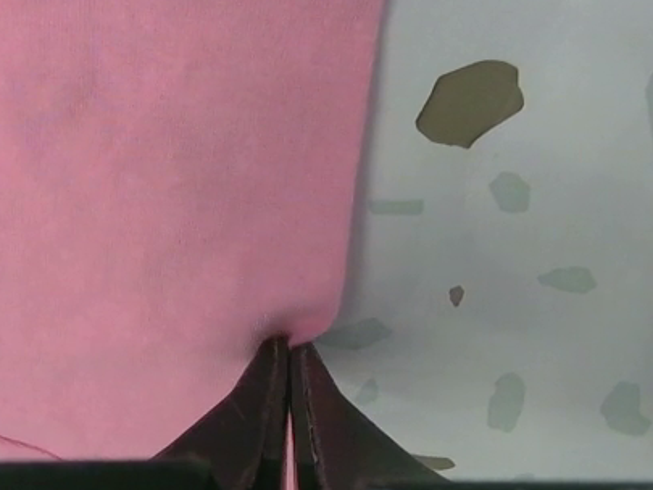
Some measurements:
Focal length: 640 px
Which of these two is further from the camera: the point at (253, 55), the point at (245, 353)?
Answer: The point at (245, 353)
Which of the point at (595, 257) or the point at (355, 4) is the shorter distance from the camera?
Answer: The point at (355, 4)
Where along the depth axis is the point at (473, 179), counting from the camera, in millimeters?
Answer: 123 mm
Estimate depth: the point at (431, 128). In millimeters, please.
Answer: 118 mm
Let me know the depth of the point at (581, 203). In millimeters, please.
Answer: 124 mm
